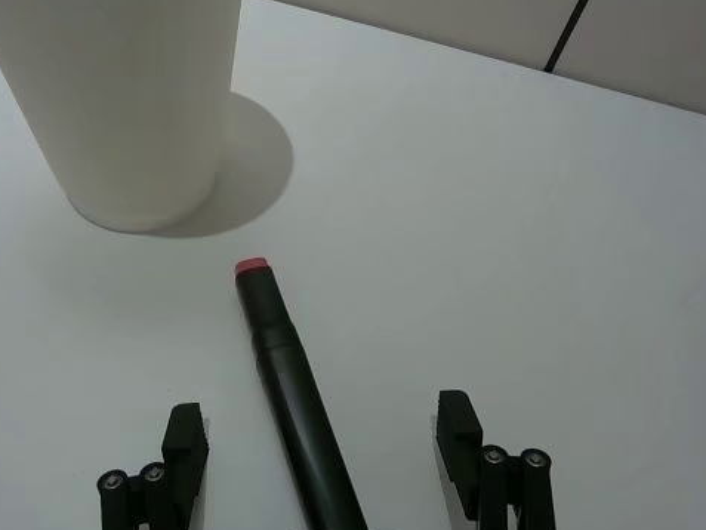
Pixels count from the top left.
**delta depth the surface at (x=367, y=373) vs the white paper cup seen at (x=104, y=51)?
A) 0.123 m B) 0.064 m**
B

**What is the distance between the camera and the surface at (x=686, y=305)?
A) 0.241 m B) 0.390 m**
A

**How far apart are the white paper cup seen at (x=104, y=51) and the surface at (x=668, y=184) in real space, point to point?
A) 0.248 m B) 0.864 m C) 0.463 m**
A

**Which one is closer up, the surface at (x=668, y=184) or the surface at (x=318, y=443)?
A) the surface at (x=318, y=443) B) the surface at (x=668, y=184)**
A

**Depth estimate for the surface at (x=455, y=203), please.
A) 0.141 m B) 0.255 m**
B

**camera to the surface at (x=215, y=184) distance pls
A) 1.342 m B) 0.759 m C) 0.243 m D) 0.430 m**
C

**Give the depth of the surface at (x=341, y=160) relative to the camera.
A) 0.122 m B) 0.261 m C) 0.559 m D) 1.198 m**
B

**In three-dimensional space, how far apart are the surface at (x=318, y=443) and the surface at (x=215, y=184)?
A) 0.073 m B) 0.122 m C) 0.043 m**
B

